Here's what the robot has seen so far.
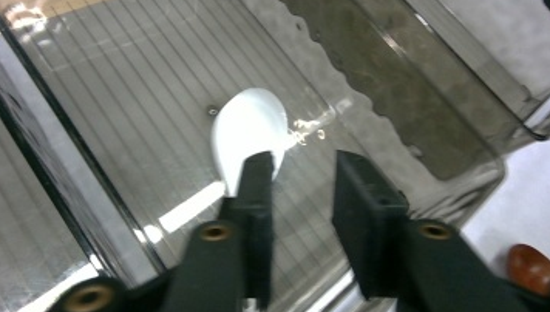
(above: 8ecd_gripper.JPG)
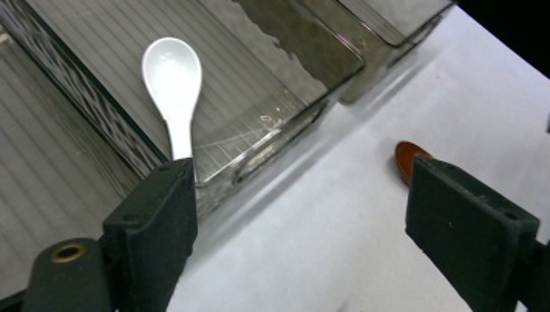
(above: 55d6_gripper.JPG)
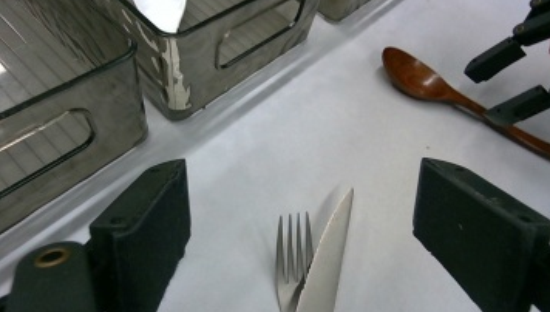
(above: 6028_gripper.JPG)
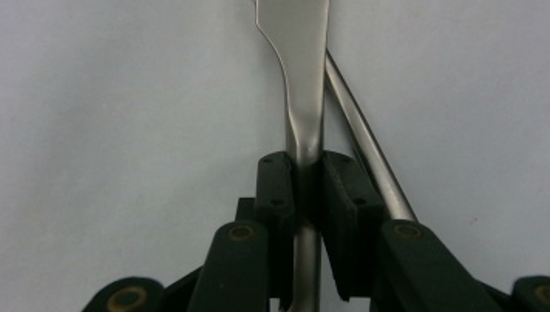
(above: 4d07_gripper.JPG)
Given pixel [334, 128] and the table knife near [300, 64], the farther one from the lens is pixel [334, 128].
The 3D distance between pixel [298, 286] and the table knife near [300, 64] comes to 61 mm.
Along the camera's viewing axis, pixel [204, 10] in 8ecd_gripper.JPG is 248 mm out.
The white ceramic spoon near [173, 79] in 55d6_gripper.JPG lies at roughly 251 mm from the camera.
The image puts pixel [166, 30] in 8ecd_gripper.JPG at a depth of 233 mm.
